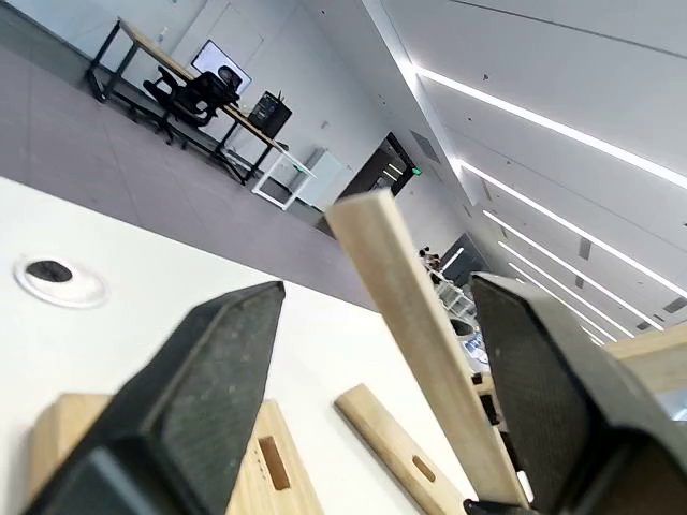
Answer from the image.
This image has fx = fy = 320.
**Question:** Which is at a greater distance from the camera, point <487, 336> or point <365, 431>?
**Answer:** point <365, 431>

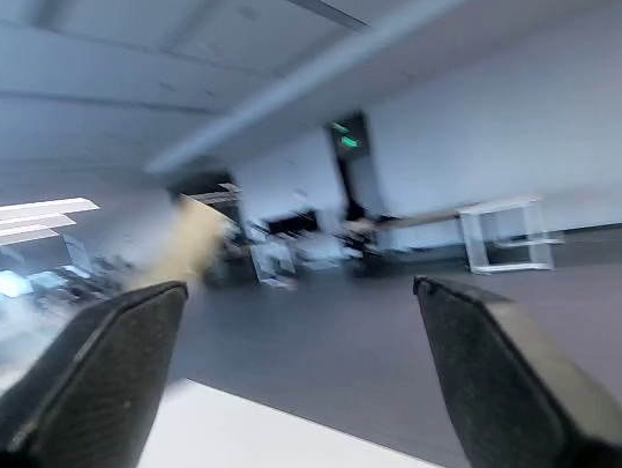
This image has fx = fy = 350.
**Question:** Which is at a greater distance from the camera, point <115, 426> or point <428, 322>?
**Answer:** point <428, 322>

